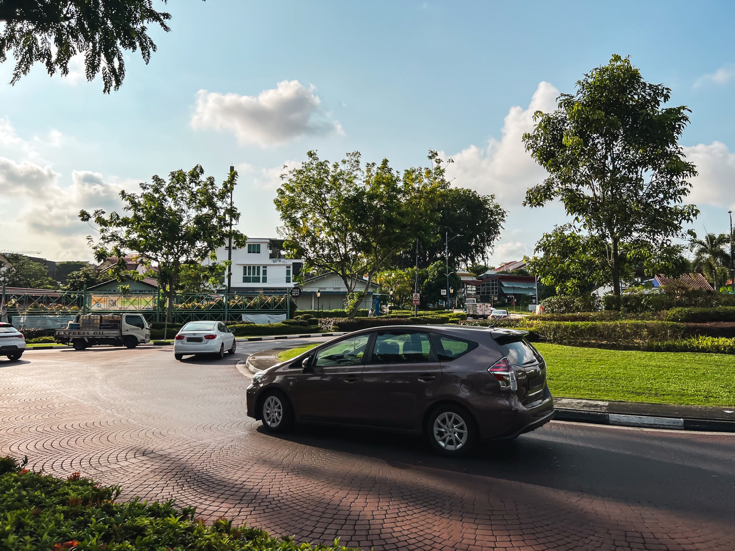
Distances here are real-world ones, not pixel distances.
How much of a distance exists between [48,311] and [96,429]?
99.2 ft

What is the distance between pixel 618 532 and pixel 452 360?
2.50m

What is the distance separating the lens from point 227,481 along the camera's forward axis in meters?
4.96

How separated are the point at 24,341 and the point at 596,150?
22857mm

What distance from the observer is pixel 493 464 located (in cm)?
553

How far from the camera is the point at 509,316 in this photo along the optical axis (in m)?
31.6

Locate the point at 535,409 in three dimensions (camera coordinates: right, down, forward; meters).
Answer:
(1.96, 1.56, 5.85)

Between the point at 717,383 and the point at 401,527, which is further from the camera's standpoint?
the point at 717,383

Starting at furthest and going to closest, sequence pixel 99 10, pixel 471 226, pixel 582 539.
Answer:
pixel 471 226 > pixel 99 10 > pixel 582 539

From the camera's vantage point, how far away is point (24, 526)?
9.89ft

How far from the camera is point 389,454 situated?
597cm

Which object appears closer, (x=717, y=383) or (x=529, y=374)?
(x=529, y=374)

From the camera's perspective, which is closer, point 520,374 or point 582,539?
point 582,539

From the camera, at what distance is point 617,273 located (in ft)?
64.4

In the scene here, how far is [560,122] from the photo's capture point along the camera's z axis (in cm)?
2050

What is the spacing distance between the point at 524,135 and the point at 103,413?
18.7 metres

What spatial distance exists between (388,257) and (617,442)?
22.4 meters

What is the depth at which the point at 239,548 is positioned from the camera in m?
2.99

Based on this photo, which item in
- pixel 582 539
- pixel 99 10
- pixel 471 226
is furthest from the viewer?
pixel 471 226

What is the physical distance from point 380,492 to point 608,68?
19.5 meters

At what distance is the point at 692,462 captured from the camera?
5625 mm

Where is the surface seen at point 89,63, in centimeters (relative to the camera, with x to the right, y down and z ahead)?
(-321, -245, 581)

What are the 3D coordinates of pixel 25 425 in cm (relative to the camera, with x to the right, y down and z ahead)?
(-515, 225, 757)
